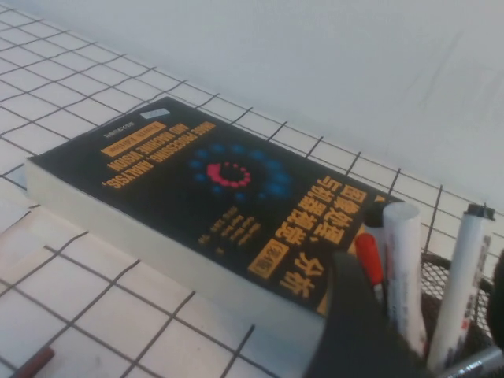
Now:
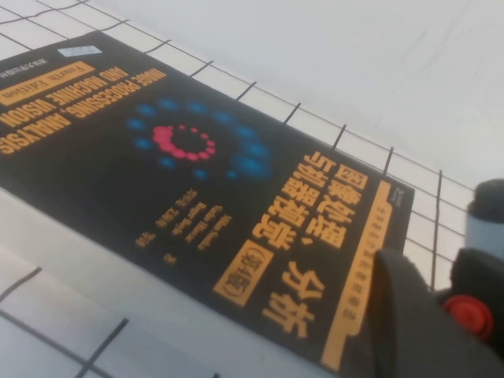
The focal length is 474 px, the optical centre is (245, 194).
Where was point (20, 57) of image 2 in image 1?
[116, 121]
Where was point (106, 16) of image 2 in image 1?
[170, 78]
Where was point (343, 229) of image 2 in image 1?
[342, 231]
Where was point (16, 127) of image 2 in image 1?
[120, 171]
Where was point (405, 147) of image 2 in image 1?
[413, 168]
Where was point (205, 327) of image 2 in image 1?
[243, 292]
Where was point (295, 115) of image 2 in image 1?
[318, 147]
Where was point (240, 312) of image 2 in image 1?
[265, 282]
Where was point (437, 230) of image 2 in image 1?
[430, 233]
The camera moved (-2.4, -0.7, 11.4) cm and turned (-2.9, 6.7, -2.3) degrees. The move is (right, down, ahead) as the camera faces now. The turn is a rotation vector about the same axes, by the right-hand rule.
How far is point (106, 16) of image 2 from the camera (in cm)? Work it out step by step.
Match in image 1: (170, 78)
Lens distortion: small
Corrected for the turn = (170, 78) rotated by (2.9, -6.7, 2.3) degrees = (116, 45)
Parallax in y = 45 - 16 = 29 px
Pixels from centre = 45 - 194 = -149 px
Depth = (focal length · move down - pixels from centre · move ahead) / parallax = (474 · (-0.7) - (-149) · 11.4) / 29 = (-331.8 - (-1698.6)) / 29 = 1366.8 / 29 = 47.1 cm
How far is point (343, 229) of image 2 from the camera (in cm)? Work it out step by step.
Match in image 1: (342, 231)
Lens distortion: small
Corrected for the turn = (342, 231) rotated by (2.9, -6.7, 2.3) degrees = (284, 209)
Parallax in x = 284 - 343 = -59 px
Pixels from centre = 284 - 245 = 39 px
Depth = (focal length · move right - pixels from centre · move ahead) / parallax = (474 · (-2.4) - 39 · 11.4) / (-59) = (-1137.6 - 444.6) / (-59) = -1582.2 / (-59) = 26.8 cm
